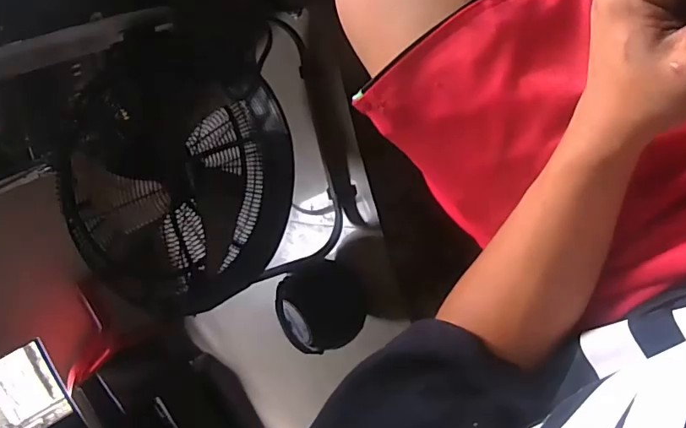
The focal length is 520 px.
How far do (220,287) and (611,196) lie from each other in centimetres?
103.3

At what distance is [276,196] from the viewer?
121.8 cm

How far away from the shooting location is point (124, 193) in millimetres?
976

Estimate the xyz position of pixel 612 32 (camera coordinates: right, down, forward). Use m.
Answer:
(0.118, -0.082, 0.201)

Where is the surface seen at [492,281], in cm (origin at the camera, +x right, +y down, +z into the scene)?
(9.0, 4.2, 30.9)

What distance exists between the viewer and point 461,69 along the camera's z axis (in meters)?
0.30

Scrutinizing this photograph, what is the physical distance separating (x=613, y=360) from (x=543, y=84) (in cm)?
17.9

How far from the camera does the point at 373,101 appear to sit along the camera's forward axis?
0.32 meters

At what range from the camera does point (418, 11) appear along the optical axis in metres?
0.32

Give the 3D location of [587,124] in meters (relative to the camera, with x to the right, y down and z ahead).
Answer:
(0.120, -0.044, 0.235)

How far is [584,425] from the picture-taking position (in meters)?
0.21

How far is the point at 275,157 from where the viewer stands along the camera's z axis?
1196mm

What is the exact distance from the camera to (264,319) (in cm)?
242.6

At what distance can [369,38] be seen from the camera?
13.80 inches
